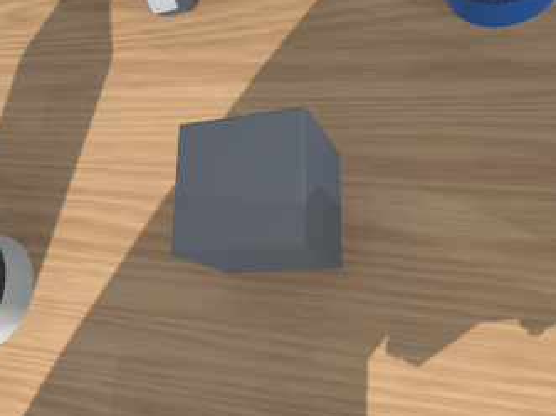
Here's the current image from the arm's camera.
depth to pixel x=440, y=175: 19.5 cm.
pixel x=209, y=364 to the block at x=257, y=193 straight line: 7.8 cm.
depth at the block at x=257, y=193: 16.9 cm.
measured depth of pixel x=209, y=364: 20.9 cm.
camera depth of pixel x=338, y=329: 19.4 cm.
pixel x=113, y=156 range from camera: 25.1 cm.
farther one between pixel x=143, y=99 and pixel x=190, y=368: Pixel x=143, y=99.
3D dist pixel x=190, y=368 to pixel x=440, y=175: 11.9 cm.
